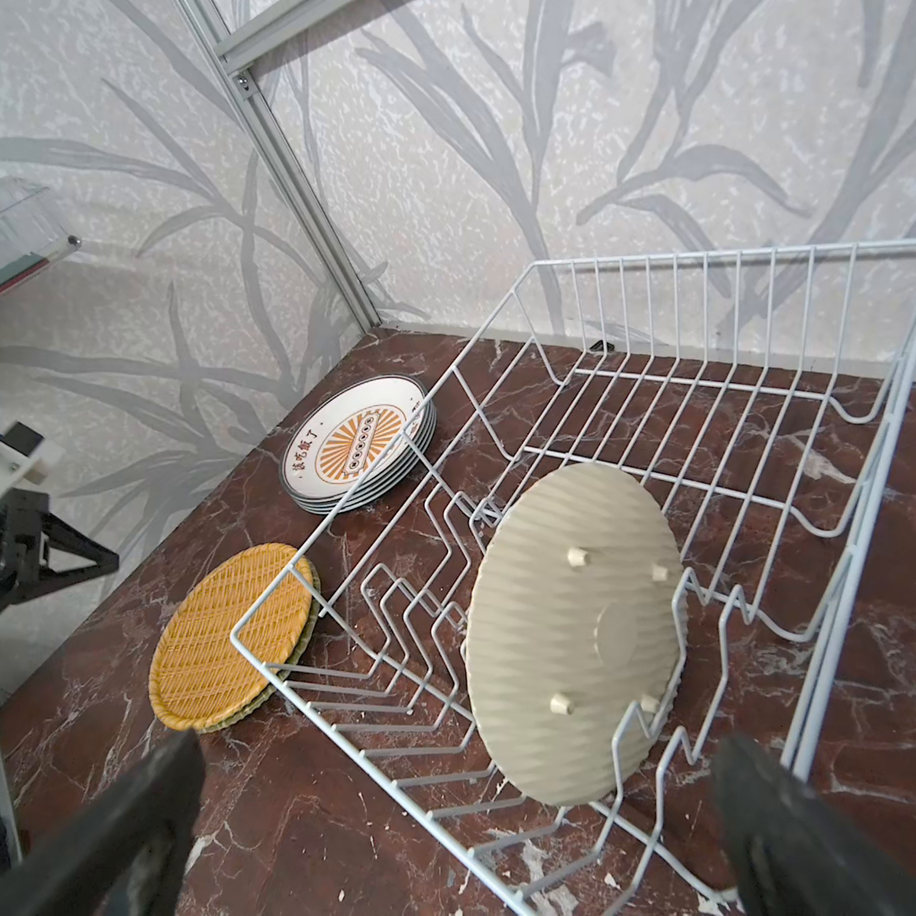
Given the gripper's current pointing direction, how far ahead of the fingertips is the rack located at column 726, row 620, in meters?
0.193 m.

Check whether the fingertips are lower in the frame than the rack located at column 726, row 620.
Yes.

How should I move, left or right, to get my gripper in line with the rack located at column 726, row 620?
Right.

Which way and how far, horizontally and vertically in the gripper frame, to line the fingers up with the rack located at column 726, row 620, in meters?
Right: 0.175 m / down: 0.146 m.

